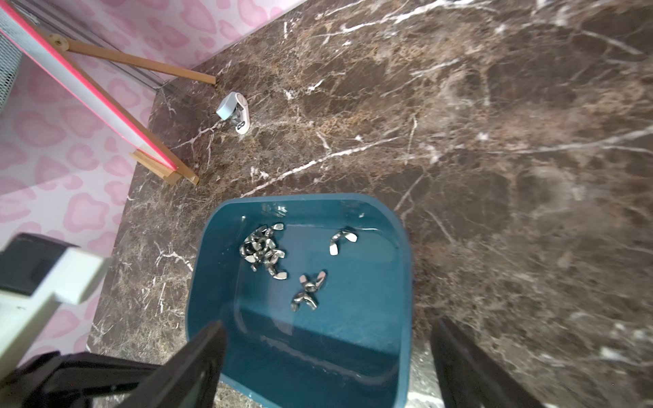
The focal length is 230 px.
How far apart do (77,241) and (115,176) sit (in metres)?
0.168

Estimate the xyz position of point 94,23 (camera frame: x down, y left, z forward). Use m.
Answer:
(-0.395, 0.536, 0.533)

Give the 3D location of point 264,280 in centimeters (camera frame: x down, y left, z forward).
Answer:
(9.2, 7.7, 29.6)

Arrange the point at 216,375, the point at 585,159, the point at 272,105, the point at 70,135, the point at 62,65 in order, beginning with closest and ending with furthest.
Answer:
the point at 216,375
the point at 585,159
the point at 62,65
the point at 272,105
the point at 70,135

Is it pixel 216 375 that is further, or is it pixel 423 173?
pixel 423 173

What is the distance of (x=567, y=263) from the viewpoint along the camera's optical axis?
0.540 feet

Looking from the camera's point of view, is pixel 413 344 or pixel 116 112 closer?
pixel 413 344

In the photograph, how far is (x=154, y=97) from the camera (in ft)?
2.258

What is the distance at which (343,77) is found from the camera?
312 mm

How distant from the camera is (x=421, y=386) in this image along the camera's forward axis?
0.190 metres

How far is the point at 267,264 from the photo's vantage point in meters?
0.291

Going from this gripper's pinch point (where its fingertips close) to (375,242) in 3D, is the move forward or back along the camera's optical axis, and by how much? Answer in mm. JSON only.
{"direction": "forward", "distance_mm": 140}

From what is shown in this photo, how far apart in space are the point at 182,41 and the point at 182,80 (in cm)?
7.9

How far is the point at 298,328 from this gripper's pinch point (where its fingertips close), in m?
0.181

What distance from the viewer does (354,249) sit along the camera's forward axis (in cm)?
24.5

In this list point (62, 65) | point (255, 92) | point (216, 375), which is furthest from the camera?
point (255, 92)

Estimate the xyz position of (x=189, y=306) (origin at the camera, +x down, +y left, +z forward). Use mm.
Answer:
(108, 152, 260)

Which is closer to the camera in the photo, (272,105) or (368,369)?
(368,369)

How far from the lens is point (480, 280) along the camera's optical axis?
0.187m

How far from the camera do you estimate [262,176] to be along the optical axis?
1.145 feet

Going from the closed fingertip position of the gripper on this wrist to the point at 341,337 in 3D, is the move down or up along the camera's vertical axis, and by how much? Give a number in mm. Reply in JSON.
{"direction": "down", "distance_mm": 73}

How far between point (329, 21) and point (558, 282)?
0.403 meters

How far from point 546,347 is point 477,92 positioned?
20.5cm

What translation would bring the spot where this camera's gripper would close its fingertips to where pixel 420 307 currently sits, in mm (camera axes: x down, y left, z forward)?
(35, -86, 109)

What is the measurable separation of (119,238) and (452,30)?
29.67 inches

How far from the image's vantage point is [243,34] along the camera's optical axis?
513 mm

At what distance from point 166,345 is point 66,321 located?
0.371 meters
